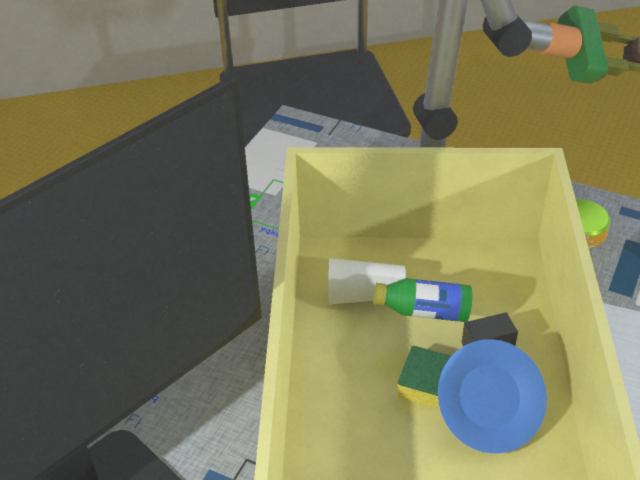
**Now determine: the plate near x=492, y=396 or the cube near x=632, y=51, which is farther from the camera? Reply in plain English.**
As for the plate near x=492, y=396 and the cube near x=632, y=51, the farther away is the cube.

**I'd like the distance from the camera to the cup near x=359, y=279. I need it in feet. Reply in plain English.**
The distance between the lens and the cup near x=359, y=279 is 4.2 feet.

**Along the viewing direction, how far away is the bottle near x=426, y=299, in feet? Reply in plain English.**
Along the camera's viewing axis, the bottle near x=426, y=299 is 4.0 feet out.

